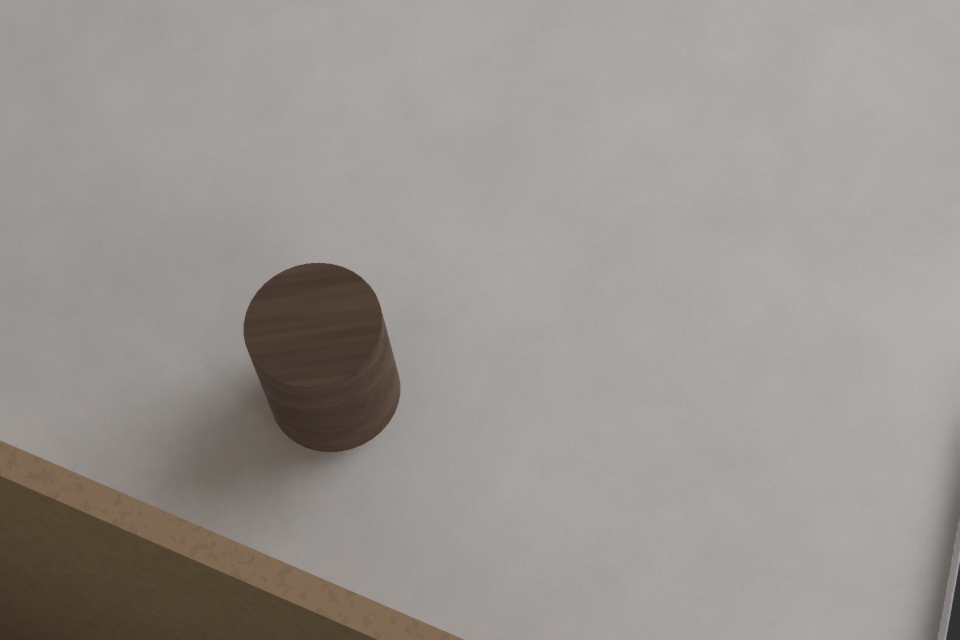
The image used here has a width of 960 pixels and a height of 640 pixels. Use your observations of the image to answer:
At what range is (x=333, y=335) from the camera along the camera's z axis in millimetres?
617

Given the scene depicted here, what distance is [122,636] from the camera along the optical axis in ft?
1.797

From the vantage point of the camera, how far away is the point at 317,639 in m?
0.462

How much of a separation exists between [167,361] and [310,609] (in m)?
0.235

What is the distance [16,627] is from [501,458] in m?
0.146

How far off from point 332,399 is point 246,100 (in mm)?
134

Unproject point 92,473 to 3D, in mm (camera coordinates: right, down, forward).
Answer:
(-115, 45, 652)

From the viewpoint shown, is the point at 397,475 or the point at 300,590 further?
the point at 397,475

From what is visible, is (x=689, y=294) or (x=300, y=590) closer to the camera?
(x=300, y=590)

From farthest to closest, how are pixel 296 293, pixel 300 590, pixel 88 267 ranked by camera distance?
pixel 88 267 > pixel 296 293 > pixel 300 590

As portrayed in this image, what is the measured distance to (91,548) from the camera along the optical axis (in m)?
0.484

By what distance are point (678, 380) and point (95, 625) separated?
193 mm

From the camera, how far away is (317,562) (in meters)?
0.633

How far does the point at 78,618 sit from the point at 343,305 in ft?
0.398

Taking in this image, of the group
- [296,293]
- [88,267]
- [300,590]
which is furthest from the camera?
[88,267]

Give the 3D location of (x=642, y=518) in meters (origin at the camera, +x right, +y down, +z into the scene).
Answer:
(0.046, 0.057, 0.631)

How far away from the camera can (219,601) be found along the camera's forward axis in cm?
47.2

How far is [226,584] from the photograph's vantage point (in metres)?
0.457

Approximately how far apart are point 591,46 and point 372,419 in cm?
15.0

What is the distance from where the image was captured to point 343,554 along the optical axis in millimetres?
633

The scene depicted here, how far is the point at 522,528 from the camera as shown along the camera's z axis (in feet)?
2.075

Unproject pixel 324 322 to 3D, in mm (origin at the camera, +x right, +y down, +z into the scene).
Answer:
(-44, 1, 619)
